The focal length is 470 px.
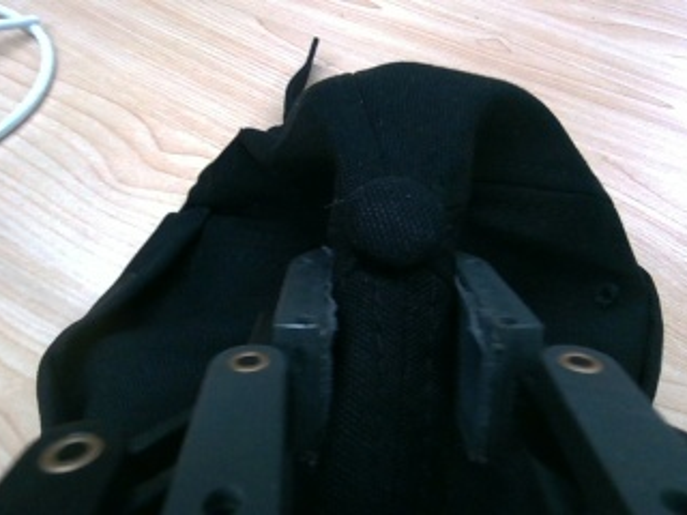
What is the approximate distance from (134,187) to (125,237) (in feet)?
0.09

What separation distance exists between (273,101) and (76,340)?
0.15 metres

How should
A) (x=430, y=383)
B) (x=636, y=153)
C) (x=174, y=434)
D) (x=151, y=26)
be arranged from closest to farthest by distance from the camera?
(x=174, y=434), (x=430, y=383), (x=636, y=153), (x=151, y=26)

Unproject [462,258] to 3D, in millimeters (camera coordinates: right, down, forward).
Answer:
(26, 0, 103)

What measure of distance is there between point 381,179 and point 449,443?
0.173ft

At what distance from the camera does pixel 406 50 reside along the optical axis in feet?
0.88

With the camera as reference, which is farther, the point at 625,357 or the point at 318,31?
the point at 318,31

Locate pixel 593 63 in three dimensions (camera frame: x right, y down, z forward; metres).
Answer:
(0.145, -0.113, 0.269)

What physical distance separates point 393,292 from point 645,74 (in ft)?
0.87

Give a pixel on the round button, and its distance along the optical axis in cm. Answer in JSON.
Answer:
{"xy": [389, 219], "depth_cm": 9.1}

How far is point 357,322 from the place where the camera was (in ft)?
0.29

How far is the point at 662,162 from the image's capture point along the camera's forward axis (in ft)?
0.76

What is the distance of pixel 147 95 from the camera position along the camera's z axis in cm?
24.2

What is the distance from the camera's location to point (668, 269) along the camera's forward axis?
0.657 ft

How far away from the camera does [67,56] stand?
0.26 m

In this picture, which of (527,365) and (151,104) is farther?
(151,104)

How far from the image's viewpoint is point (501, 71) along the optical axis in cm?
26.1

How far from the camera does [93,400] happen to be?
0.14m
